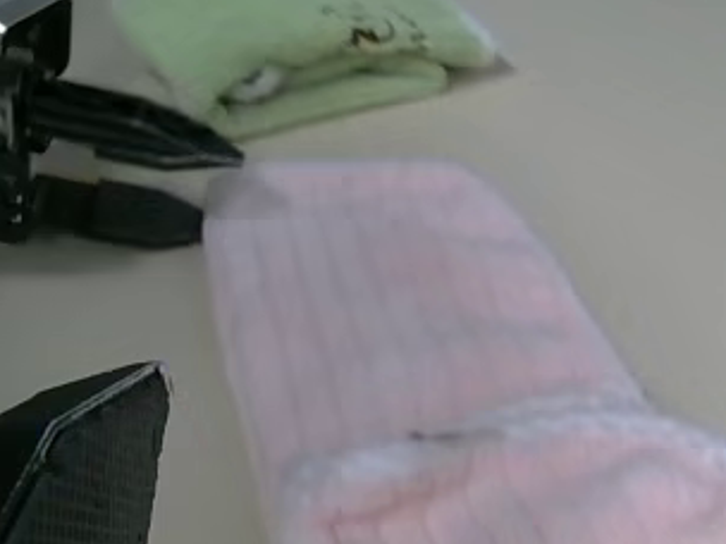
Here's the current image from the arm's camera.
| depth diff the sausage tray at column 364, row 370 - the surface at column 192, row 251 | Not in the image |
| the pale pink fluffy terry towel at column 452, row 526 camera distance | 25.2 cm |
| pixel of the light green folded towel | column 297, row 27 |
| nearer of the surface at column 593, row 294 and the surface at column 388, row 464 | The surface at column 388, row 464 |
| depth of the surface at column 20, row 25 | 34.3 cm |
